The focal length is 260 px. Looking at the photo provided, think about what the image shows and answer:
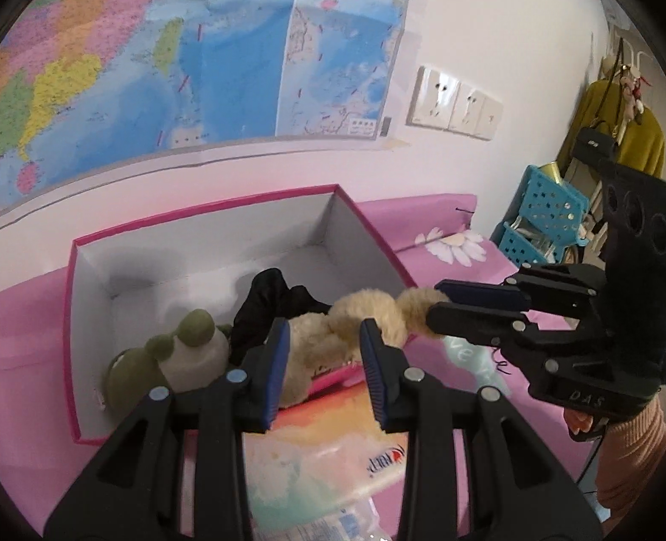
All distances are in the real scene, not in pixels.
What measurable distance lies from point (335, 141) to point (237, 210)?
13.8 cm

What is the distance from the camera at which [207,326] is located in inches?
6.73

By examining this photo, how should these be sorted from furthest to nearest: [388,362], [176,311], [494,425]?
[176,311] > [388,362] > [494,425]

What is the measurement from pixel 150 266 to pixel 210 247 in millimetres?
70

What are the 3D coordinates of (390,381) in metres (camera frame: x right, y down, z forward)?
(0.019, 0.036, 0.078)

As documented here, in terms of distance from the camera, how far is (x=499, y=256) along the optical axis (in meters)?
0.429

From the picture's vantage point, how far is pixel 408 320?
0.431 ft

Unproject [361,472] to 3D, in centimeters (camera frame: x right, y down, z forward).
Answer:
(2.1, 13.6, 13.6)

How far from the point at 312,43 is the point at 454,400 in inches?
11.08

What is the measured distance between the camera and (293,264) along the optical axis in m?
0.311

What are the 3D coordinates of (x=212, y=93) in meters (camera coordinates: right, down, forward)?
(-0.105, -0.154, 0.171)

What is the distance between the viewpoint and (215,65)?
153mm

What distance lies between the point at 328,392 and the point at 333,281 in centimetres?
15.1

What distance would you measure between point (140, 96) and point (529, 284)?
31.5cm

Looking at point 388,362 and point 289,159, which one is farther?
point 289,159

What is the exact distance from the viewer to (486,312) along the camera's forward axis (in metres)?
0.108

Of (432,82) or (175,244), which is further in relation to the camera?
(432,82)

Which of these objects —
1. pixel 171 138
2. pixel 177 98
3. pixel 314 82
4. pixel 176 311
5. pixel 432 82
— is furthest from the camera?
pixel 432 82

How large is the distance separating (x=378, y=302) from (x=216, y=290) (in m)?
0.201

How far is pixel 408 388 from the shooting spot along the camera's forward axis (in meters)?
0.074

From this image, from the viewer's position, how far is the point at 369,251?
25.5 centimetres

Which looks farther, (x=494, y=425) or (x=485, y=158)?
(x=485, y=158)

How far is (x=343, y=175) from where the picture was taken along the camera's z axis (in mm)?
319
